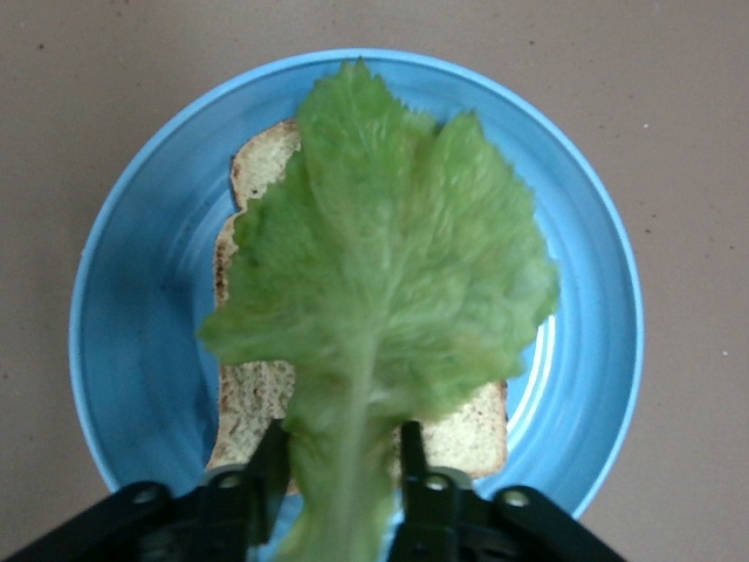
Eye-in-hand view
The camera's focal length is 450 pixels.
**Compute the displacement from the fingertips to the plate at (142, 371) in the end-effector frame. Reply in plain English.**
The TCP reaches the plate after a tool-frame translation of 0.073 m left, 0.028 m up and 0.000 m forward.

**In the left-right direction, how far is the lettuce leaf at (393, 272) from the fingers? Reply in plain English.**
The sideways correction needed to align the end effector with the lettuce leaf is 0.016 m right.

**Give the up/down error between the gripper's forward axis and the lettuce leaf, measured in the wrist camera view. Reply in plain English.**
The up/down move of the end effector in its own frame that lines it up with the lettuce leaf is 0.065 m up.

